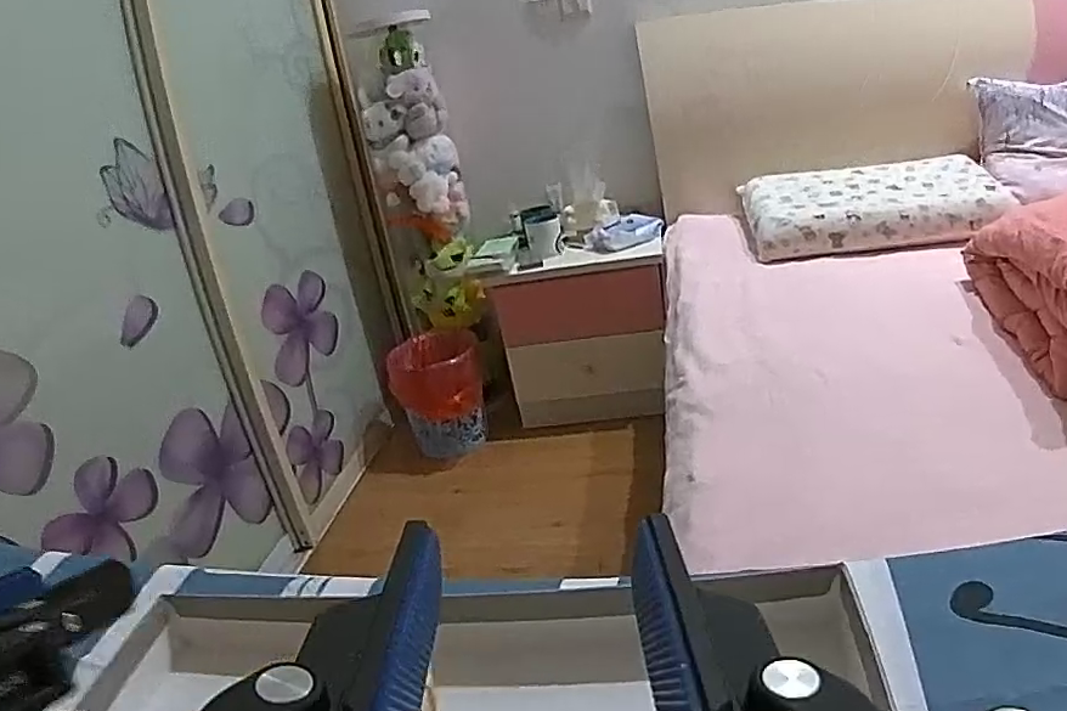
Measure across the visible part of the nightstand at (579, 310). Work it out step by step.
True size ~ 45.8 cm
Edge pixels: (572, 249), (593, 419)
Size in pixels = sqrt((593 - 572)**2 + (419 - 249)**2) = 171 px
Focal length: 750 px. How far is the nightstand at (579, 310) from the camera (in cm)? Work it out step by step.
Depth = focal length * true size / size in pixels = 750 * 45.8 / 171 = 200.9 cm
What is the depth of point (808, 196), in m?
1.681
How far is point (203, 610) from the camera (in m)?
0.333
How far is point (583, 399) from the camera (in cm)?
200.6
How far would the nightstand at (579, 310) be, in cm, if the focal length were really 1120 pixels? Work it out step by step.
Depth = focal length * true size / size in pixels = 1120 * 45.8 / 171 = 300.0 cm
